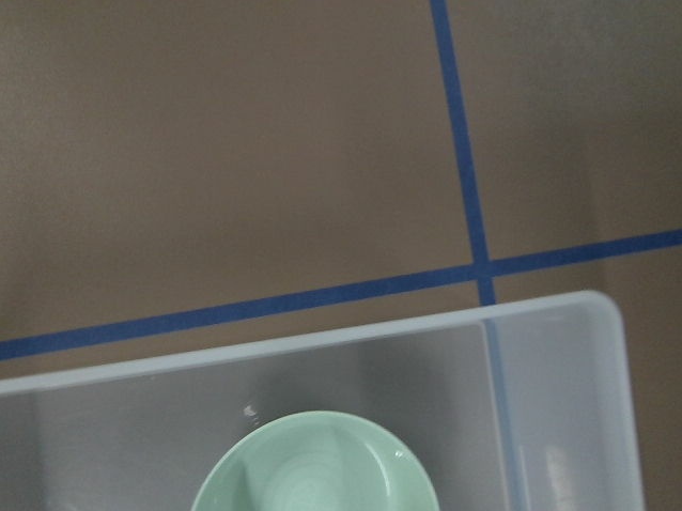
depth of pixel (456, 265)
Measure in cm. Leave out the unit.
30.0
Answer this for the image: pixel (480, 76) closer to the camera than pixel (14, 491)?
no
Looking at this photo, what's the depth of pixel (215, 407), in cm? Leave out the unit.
27.7
